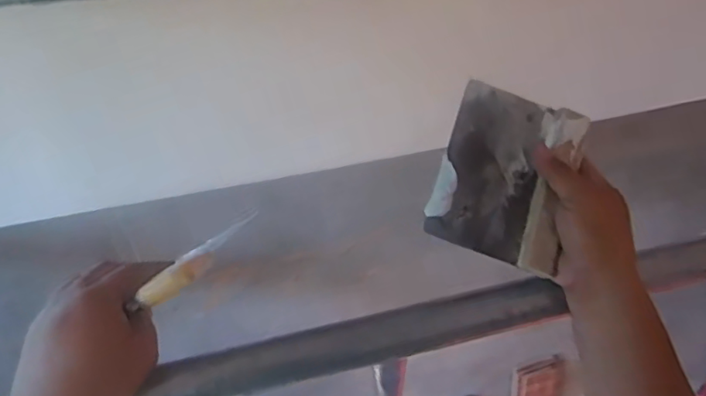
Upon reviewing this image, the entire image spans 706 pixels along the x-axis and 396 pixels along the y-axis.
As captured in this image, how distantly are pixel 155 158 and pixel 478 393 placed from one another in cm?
192.0

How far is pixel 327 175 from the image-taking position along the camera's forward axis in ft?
5.614

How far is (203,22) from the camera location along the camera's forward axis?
3.136 feet

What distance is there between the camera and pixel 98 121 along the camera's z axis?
100.0 centimetres

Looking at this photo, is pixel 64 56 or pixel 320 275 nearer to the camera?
pixel 64 56

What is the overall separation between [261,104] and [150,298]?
0.717m

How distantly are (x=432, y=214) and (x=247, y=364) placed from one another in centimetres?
18.9

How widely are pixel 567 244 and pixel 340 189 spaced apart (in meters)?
1.286

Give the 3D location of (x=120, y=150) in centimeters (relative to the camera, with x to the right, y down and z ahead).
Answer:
(-41.8, -8.6, 102.9)

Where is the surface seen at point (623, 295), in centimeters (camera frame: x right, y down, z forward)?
(21.3, 7.7, 45.1)

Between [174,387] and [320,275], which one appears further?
[320,275]

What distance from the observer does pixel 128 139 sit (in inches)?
40.37

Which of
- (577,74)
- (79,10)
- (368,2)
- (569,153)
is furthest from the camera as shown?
(577,74)

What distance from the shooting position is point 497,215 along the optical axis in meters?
0.480

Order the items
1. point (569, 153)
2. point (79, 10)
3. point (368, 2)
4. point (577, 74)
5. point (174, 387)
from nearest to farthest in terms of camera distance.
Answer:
1. point (174, 387)
2. point (569, 153)
3. point (79, 10)
4. point (368, 2)
5. point (577, 74)

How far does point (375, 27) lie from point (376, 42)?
2.8 cm

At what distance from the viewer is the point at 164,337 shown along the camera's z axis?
174.1cm

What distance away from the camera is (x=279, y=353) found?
0.451 m

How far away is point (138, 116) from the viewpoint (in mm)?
1010

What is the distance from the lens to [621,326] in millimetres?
452

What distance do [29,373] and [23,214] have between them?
0.748 m

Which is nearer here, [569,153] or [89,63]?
[569,153]

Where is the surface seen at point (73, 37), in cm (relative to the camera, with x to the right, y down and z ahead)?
(-44.8, -25.7, 91.5)
